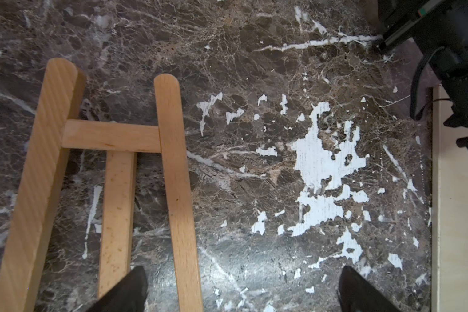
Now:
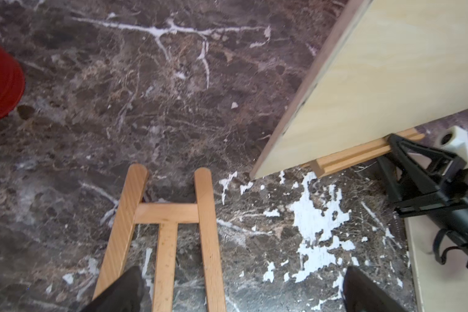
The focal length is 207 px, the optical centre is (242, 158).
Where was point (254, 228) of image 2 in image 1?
[243, 168]
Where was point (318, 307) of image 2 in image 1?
[316, 265]
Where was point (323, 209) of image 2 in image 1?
[334, 151]
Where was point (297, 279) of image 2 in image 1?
[293, 233]
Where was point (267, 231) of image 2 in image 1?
[259, 174]
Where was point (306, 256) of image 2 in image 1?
[307, 207]
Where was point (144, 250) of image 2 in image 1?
[90, 187]
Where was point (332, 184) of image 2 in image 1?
[349, 120]
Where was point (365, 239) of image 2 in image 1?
[382, 190]
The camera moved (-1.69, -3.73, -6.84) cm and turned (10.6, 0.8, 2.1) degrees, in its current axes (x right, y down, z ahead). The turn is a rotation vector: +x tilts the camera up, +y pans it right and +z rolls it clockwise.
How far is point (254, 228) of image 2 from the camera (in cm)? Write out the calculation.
Match in image 1: (243, 168)
Lens distortion: small, but non-square pixels can throw off triangulation
Estimated depth: about 26.8 cm
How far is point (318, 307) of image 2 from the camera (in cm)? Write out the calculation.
Match in image 1: (316, 265)
Lens distortion: small, but non-square pixels can throw off triangulation
Estimated depth: about 26.9 cm
